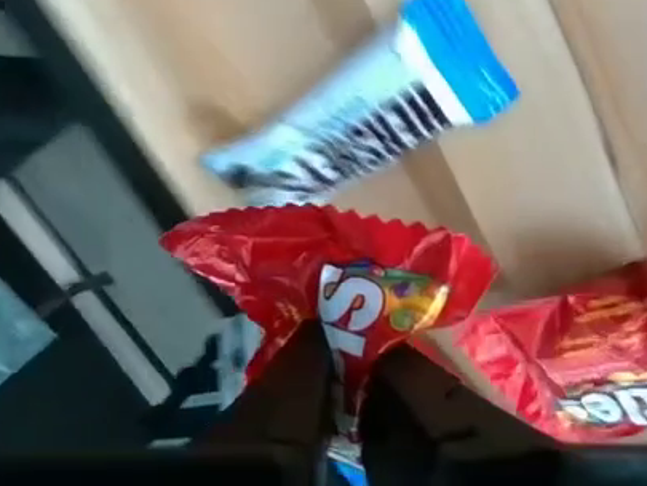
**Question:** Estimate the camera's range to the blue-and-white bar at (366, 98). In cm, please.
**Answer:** About 13.1 cm.

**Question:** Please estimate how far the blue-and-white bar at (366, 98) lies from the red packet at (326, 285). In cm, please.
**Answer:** Straight line: 5.9 cm.

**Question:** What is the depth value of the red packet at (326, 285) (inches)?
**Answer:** Somewhere near 3.6 in.

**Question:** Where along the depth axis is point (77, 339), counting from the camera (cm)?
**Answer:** It's roughly 147.7 cm from the lens.

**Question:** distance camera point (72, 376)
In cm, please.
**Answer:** That's 141.7 cm.

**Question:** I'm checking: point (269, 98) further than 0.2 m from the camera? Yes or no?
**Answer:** no

